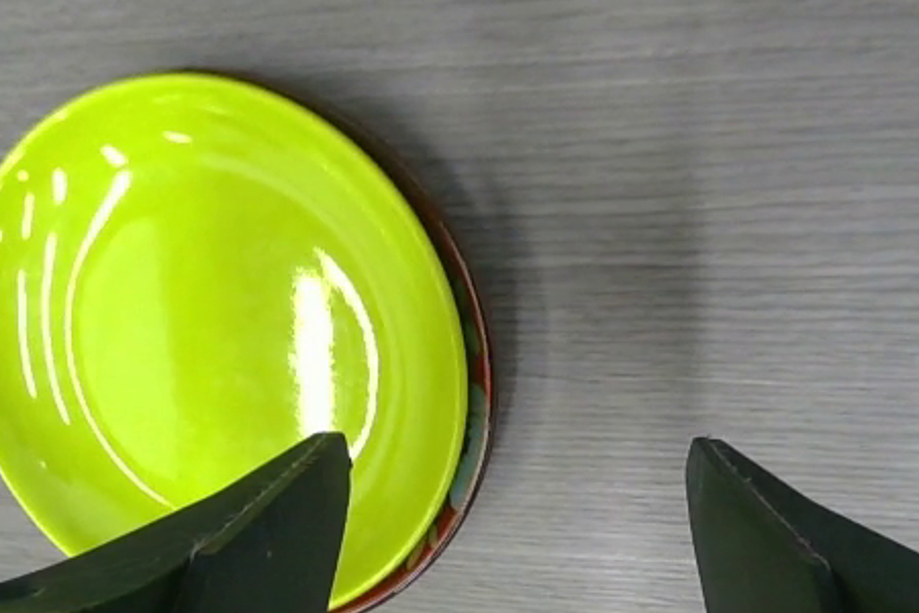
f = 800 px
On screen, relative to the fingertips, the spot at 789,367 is higher.
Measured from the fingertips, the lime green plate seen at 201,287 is 122 mm away.
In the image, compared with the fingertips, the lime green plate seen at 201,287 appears higher.
